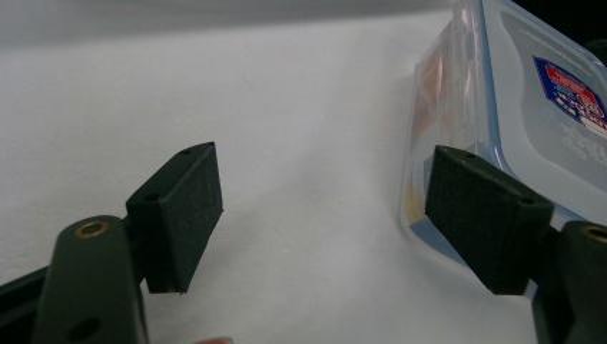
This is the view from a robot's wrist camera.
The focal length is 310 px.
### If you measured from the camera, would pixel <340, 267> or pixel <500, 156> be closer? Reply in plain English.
That would be pixel <500, 156>.

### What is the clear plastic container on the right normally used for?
It is normally used for storing things such as food.

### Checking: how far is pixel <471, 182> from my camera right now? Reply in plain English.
About 3.5 inches.

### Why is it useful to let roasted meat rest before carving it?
Resting lets the juices settle back into the meat, so less of them run out when it is cut.

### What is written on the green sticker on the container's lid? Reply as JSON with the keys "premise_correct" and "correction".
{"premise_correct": false, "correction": "The sticker on the lid is mainly blue and red, not green, and its text is too blurry to read reliably."}

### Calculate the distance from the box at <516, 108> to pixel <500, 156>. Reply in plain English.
2.1 inches

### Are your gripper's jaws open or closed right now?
Your gripper's jaws are open.

